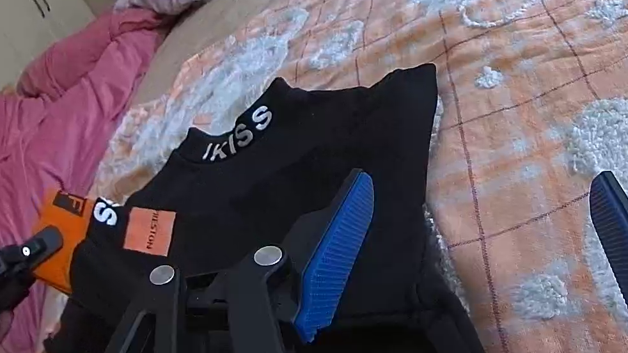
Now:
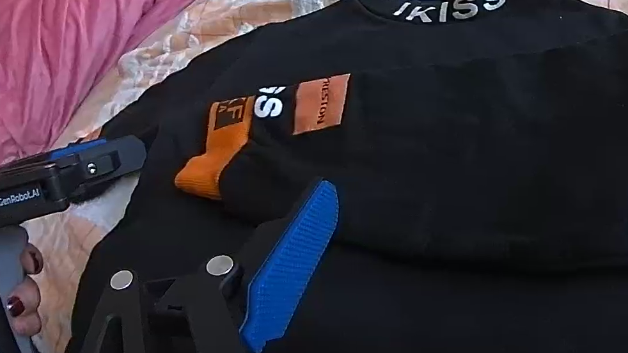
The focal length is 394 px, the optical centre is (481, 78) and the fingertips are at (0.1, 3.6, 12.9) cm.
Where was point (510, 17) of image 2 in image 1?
[278, 130]
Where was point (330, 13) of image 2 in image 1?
[166, 171]
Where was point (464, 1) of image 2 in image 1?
[241, 130]
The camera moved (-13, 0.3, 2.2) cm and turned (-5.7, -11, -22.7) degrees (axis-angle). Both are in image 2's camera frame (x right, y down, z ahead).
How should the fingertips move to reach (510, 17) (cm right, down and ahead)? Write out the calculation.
Match in image 1: (278, 130)
Lens distortion: too large to triangulate
Depth by eye ≈ 29.3 cm
Right of the camera = (x - centre x) × depth / focal length = (510 - 481) × 29.3 / 394 = 2.2 cm
Down from the camera = (y - centre y) × depth / focal length = (17 - 78) × 29.3 / 394 = -4.5 cm
From the fingertips = (right, down, depth) - fingertips = (2.2, -4.5, 29.3) - (0.1, 3.6, 12.9) = (2.1, -8.1, 16.4) cm
Would closing now pinch that exact spot? no
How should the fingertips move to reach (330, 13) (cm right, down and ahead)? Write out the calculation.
Match in image 1: (166, 171)
Lens distortion: too large to triangulate
Depth by eye ≈ 33.8 cm
Right of the camera ≈ -13.9 cm
Down from the camera ≈ -6.0 cm
From the fingertips = (right, down, depth) - fingertips = (-13.9, -6.0, 33.8) - (0.1, 3.6, 12.9) = (-14.0, -9.6, 20.9) cm
Would closing now pinch that exact spot? no
